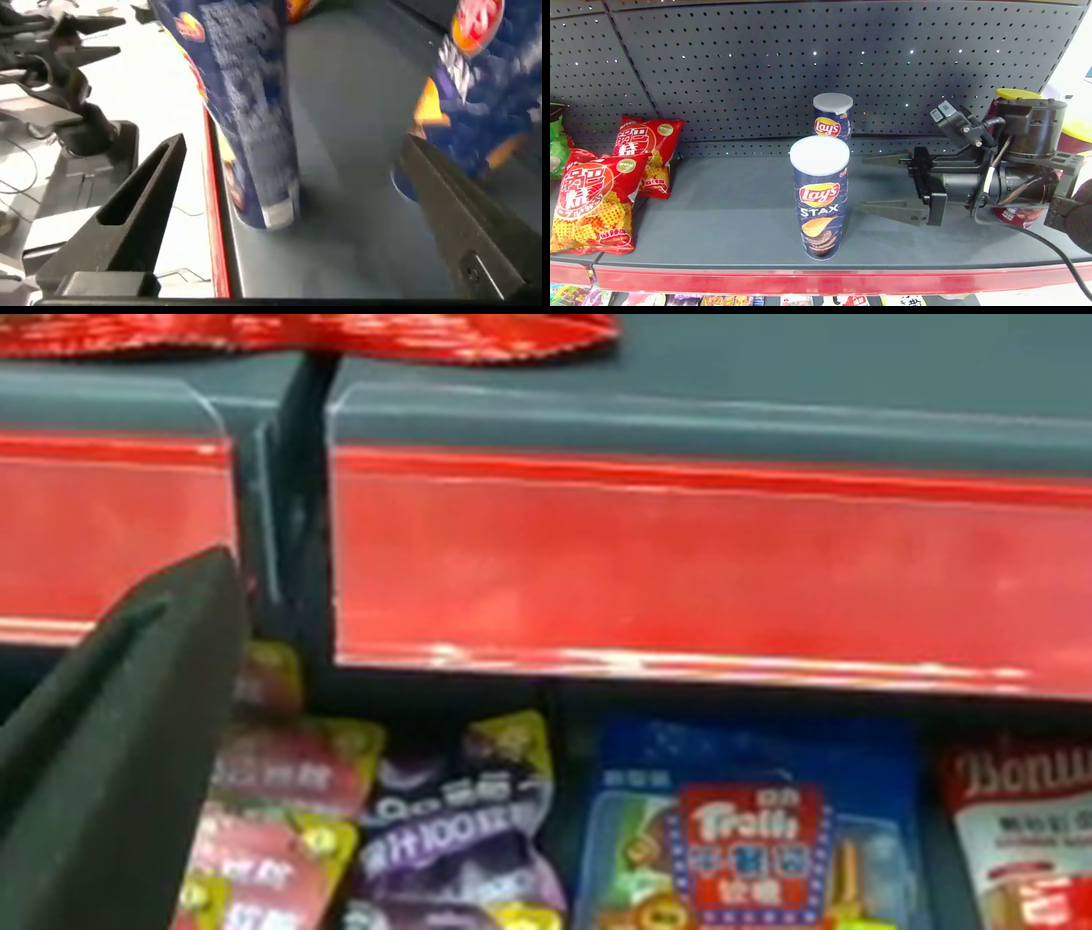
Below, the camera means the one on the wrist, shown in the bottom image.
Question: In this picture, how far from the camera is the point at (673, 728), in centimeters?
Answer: about 57.9 cm

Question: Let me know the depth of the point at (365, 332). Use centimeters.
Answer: about 22.3 cm

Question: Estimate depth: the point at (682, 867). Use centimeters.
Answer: about 53.1 cm

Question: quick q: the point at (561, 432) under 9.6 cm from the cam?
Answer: no

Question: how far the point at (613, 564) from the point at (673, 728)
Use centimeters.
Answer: about 37.9 cm

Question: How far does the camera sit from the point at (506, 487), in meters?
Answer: about 0.207 m

